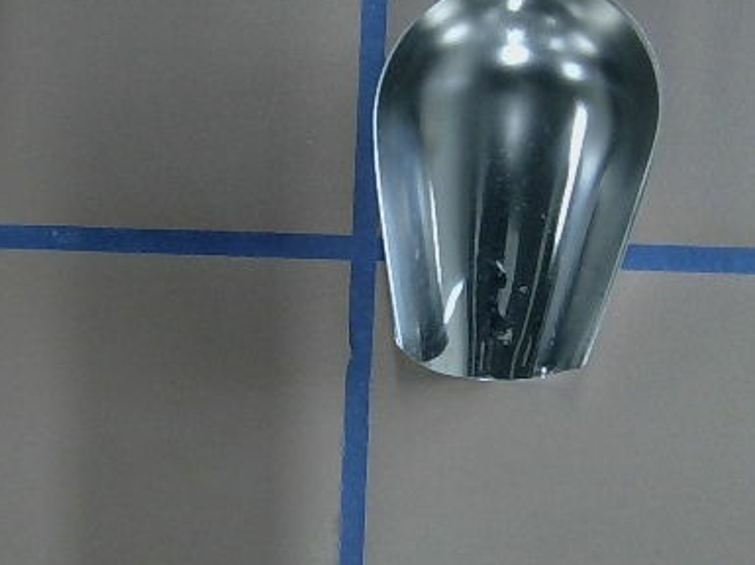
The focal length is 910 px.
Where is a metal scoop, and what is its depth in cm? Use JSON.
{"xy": [516, 167], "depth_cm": 31.8}
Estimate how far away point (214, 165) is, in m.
0.363
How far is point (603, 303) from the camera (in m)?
0.325
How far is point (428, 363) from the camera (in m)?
0.342
